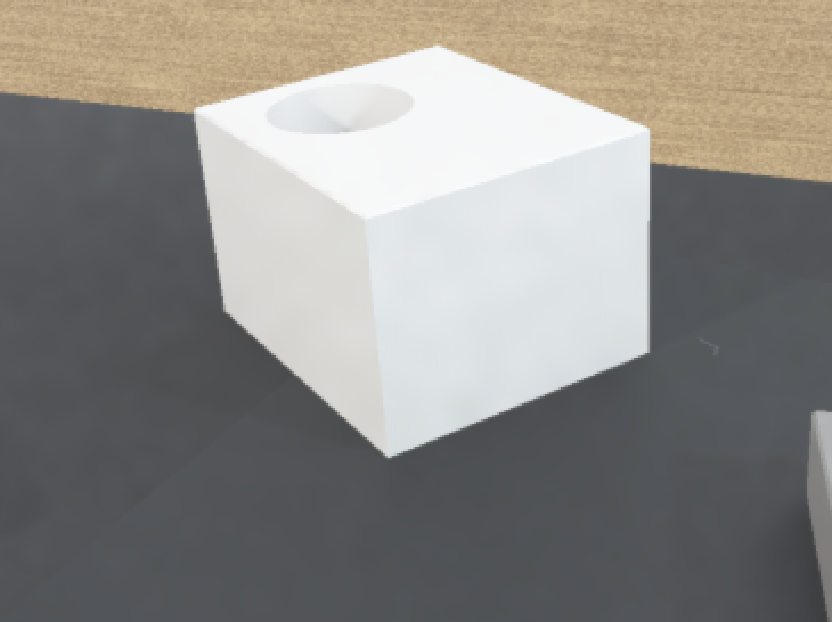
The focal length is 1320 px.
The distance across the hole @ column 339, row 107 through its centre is 1.1 inches.
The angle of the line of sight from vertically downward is 62 deg.
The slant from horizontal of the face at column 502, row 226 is 90 deg.
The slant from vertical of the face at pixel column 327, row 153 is 90 deg.
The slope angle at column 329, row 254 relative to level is 90 deg.
